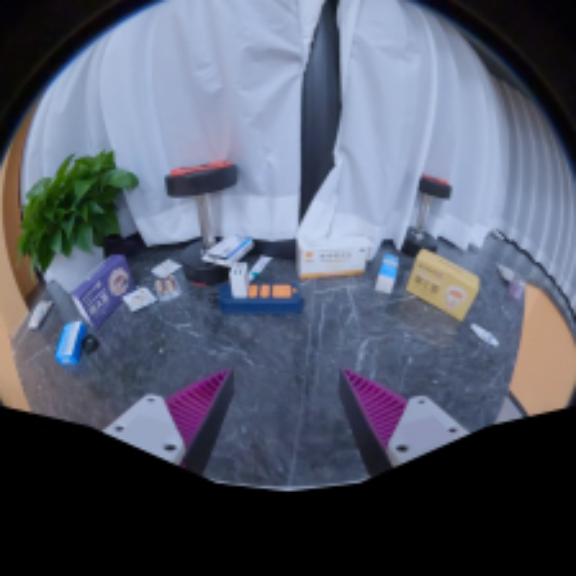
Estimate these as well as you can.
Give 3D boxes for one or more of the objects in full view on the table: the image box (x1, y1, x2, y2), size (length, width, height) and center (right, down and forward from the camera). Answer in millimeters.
- blue power strip: [219, 283, 303, 314], [166, 50, 31], [-56, 26, 446] mm

